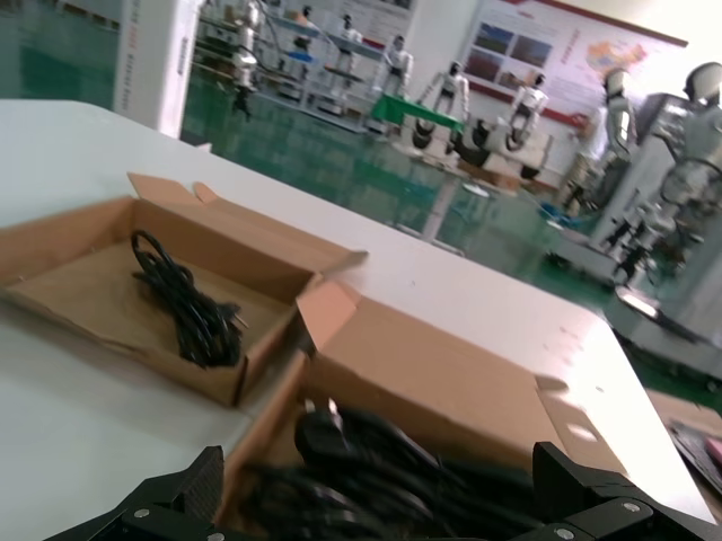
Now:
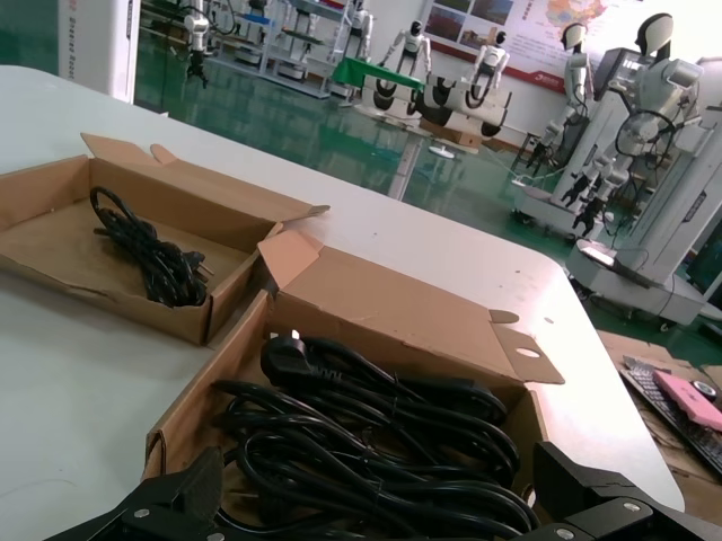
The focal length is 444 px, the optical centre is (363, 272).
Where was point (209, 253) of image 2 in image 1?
[244, 302]
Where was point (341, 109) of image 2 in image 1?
[377, 144]
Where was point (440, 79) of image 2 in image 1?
[480, 121]
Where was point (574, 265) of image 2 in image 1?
[614, 314]
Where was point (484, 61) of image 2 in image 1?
[522, 102]
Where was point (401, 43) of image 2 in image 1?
[439, 82]
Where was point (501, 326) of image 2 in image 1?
[549, 395]
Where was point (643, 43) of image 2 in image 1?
[691, 91]
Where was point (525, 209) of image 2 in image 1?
[560, 251]
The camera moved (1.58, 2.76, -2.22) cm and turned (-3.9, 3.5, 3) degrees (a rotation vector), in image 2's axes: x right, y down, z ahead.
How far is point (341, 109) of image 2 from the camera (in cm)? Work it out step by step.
Match in image 1: (377, 144)
Lens distortion: small
With the camera's turn undone = (377, 144) rotated by (3.9, -3.5, -3) degrees = (342, 111)
Shift in y = 111 - 109 = 2 px, too small to triangulate
Depth by eye: about 447.4 cm
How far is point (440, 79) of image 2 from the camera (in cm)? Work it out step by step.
Match in image 1: (480, 121)
Lens distortion: small
With the camera's turn undone = (480, 121) rotated by (3.9, -3.5, -3) degrees = (445, 83)
Shift in x = 445 - 440 = 5 px, too small to triangulate
Depth by eye: about 164.5 cm
